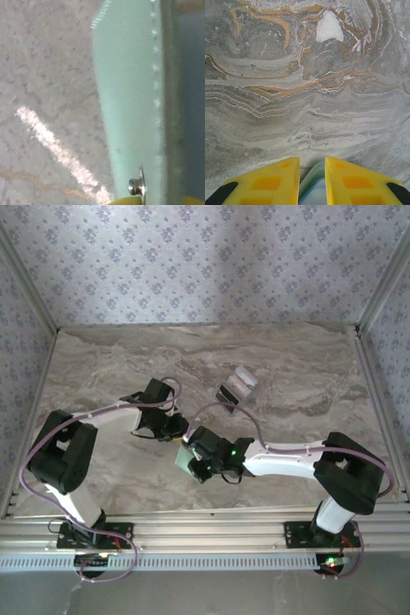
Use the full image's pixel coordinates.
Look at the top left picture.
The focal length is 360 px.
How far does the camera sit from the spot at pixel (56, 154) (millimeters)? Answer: The depth of the spot at pixel (56, 154) is 142 millimeters.
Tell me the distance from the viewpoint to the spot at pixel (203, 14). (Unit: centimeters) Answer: The camera sees the spot at pixel (203, 14) at a depth of 12.3 centimeters.
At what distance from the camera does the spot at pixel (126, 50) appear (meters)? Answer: Along the camera's viewing axis, the spot at pixel (126, 50) is 0.097 meters out.
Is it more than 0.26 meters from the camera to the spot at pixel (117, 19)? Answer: No
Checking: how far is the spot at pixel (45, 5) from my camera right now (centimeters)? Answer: From the viewpoint of this photo, the spot at pixel (45, 5) is 14.4 centimeters away.
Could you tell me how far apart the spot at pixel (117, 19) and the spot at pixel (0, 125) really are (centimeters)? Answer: The real-world distance between the spot at pixel (117, 19) and the spot at pixel (0, 125) is approximately 7.2 centimeters.
